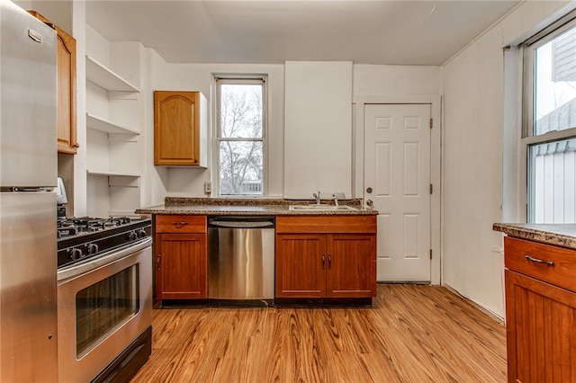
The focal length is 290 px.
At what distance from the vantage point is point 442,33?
2.59m

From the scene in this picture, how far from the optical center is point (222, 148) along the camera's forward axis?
132 inches

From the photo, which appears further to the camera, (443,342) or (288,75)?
(288,75)

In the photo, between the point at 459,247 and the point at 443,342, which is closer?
the point at 443,342

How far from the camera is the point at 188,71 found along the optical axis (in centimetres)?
323

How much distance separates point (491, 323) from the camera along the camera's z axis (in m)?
2.32

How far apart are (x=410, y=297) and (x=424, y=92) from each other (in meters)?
2.25

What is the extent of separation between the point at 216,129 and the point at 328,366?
8.58 ft

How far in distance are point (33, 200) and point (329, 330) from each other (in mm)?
1984

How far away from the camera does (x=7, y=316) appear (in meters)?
0.90

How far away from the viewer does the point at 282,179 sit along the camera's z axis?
10.7 feet

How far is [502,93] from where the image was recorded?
7.68 feet

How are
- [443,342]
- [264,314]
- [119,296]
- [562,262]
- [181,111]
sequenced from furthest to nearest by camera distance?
[181,111] > [264,314] > [443,342] > [119,296] > [562,262]

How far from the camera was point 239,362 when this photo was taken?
71.0 inches

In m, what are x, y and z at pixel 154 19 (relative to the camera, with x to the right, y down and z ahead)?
(-1.11, -1.43, 2.39)

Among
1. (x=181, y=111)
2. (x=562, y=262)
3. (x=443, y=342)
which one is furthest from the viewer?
(x=181, y=111)

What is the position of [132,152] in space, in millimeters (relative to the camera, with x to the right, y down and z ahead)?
(-1524, -384, 2824)

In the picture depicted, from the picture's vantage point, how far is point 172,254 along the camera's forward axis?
8.35 feet

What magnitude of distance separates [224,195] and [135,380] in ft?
6.55

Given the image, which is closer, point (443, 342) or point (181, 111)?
point (443, 342)

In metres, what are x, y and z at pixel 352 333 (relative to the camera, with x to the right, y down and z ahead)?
(0.48, 1.06, 2.16)

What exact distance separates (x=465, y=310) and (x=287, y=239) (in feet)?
5.61

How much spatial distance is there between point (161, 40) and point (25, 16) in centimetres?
198
